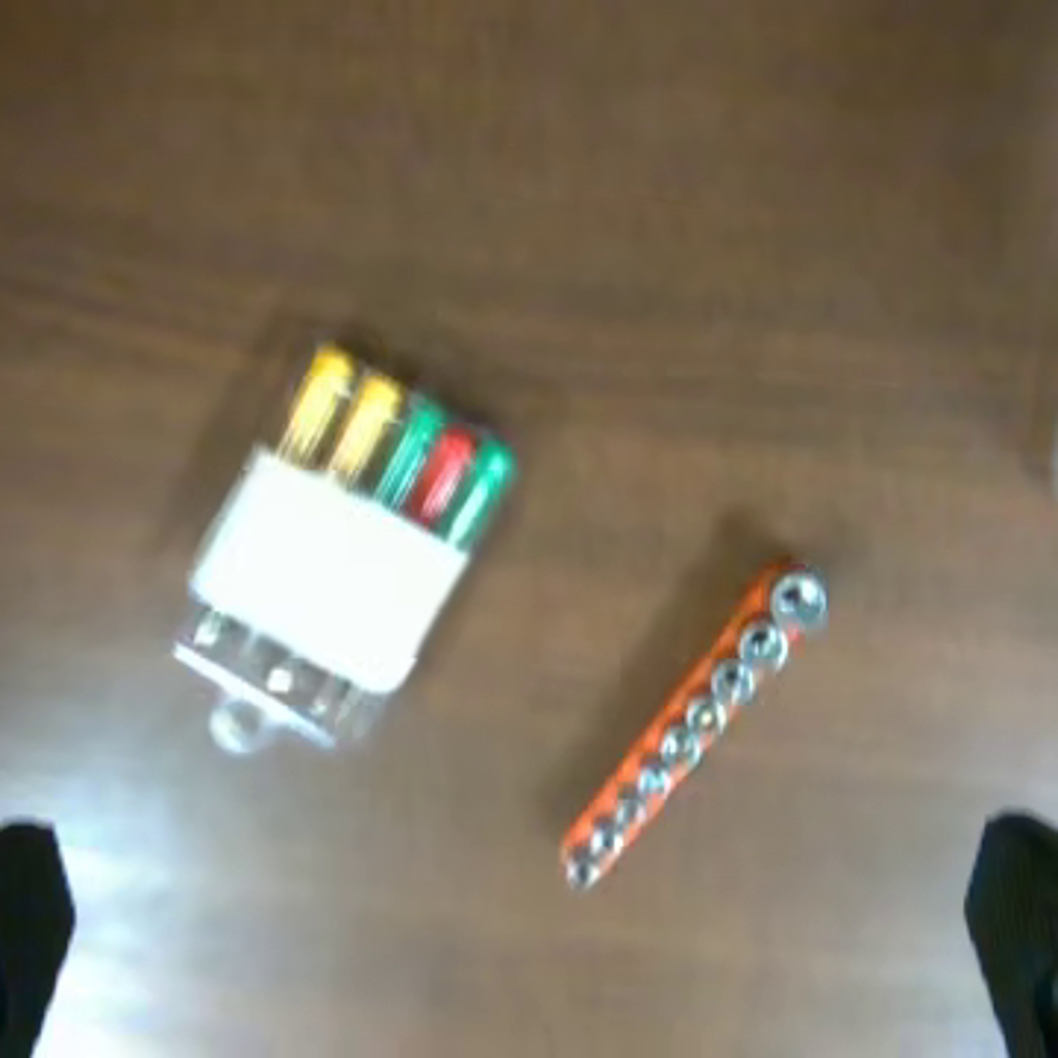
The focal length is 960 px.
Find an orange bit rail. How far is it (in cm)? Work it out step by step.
Location: (700, 721)
Edge pixels: (562, 862), (815, 572)
Size in pixels = √((815 - 562)² + (862 - 572)²) = 385 px
True size ≈ 12.0 cm
Distance = focal length · true size / size in pixels = 960 · 12.0 / 385 = 29.9 cm
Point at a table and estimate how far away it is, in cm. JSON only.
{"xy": [524, 971], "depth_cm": 32.1}
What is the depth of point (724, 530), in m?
0.29
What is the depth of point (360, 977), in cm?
32.8
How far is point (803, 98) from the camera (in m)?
0.27
